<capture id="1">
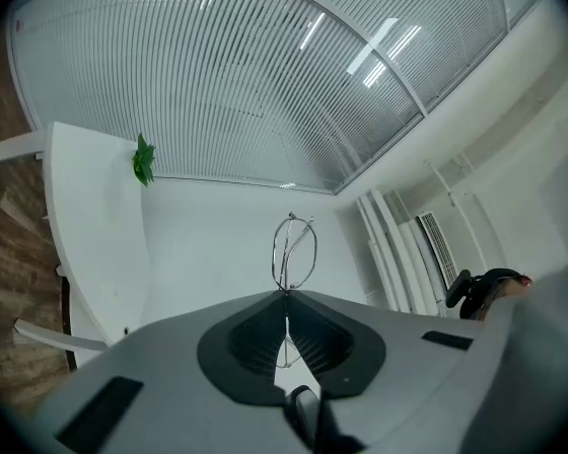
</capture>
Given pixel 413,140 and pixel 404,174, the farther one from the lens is pixel 404,174.
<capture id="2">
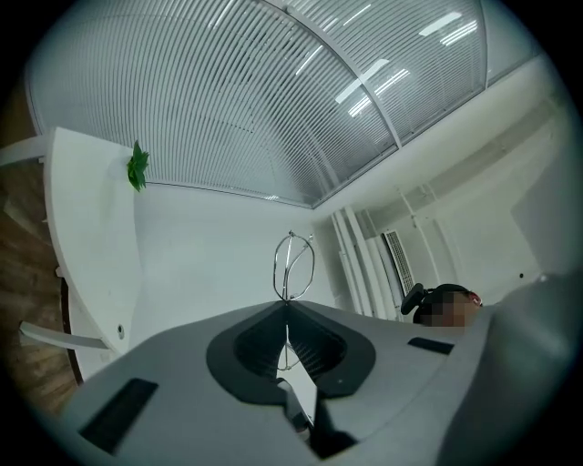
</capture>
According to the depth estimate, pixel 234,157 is 2.4 feet from the camera.
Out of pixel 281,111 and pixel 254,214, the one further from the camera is pixel 254,214.
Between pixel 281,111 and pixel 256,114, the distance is 0.4 feet.
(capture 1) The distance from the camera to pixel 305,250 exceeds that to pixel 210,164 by 1.5 feet.
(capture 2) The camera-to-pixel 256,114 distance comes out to 1.7 feet.
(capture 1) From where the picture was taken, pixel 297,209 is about 4.7 feet away.
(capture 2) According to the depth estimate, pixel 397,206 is 5.1 feet from the camera.
